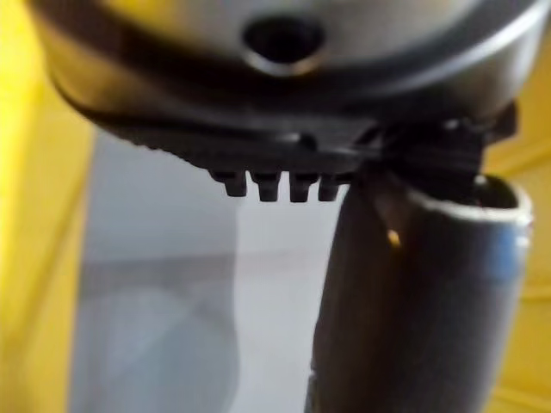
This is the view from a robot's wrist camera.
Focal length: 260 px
the spot at (368, 338) observed depth:
5.6 cm
farther target (the spot at (343, 272), the spot at (198, 315)):
the spot at (198, 315)
the spot at (447, 382) to the spot at (346, 297) dist:
2.5 cm
the spot at (355, 247) camera range:
6.0 cm
shallower of the spot at (346, 297) and the spot at (110, 268):
the spot at (346, 297)
depth reading for the spot at (447, 382):
5.1 cm
